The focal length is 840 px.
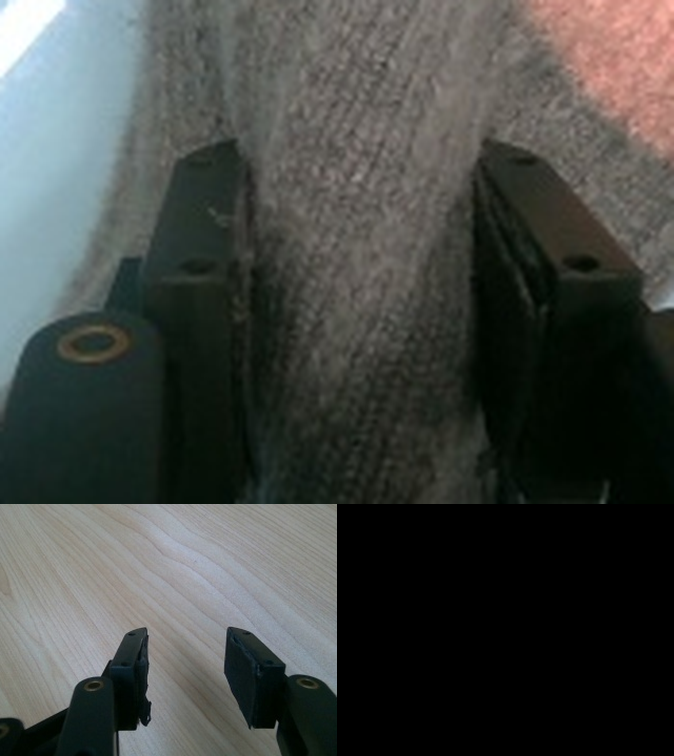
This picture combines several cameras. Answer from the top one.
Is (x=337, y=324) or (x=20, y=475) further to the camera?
(x=337, y=324)

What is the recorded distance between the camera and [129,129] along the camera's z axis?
0.403ft

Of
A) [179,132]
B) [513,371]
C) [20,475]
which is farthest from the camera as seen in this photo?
[179,132]

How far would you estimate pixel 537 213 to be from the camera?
0.296 ft

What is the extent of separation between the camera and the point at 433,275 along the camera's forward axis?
0.096 meters

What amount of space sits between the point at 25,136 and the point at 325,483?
7.3cm

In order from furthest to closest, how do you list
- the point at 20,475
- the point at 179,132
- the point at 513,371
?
the point at 179,132
the point at 513,371
the point at 20,475

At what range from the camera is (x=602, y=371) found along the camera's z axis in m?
0.081

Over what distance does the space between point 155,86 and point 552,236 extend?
6.0 cm

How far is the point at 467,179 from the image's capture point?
10.1 cm

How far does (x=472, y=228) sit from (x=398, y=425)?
0.024 m

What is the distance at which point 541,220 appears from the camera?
8.9 cm

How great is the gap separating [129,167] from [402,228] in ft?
0.154

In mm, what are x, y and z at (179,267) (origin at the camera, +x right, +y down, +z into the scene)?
(-15, 1, 81)

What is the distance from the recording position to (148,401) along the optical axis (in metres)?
0.067

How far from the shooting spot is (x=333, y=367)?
94mm

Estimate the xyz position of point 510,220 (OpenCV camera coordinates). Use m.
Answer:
(0.019, -0.003, 0.092)

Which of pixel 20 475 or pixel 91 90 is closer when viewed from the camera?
pixel 20 475

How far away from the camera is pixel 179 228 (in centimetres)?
8.9

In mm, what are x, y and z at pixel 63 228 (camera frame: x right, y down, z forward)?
(-43, -4, 128)

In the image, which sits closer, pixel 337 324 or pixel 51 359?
pixel 51 359

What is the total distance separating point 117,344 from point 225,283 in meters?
0.012
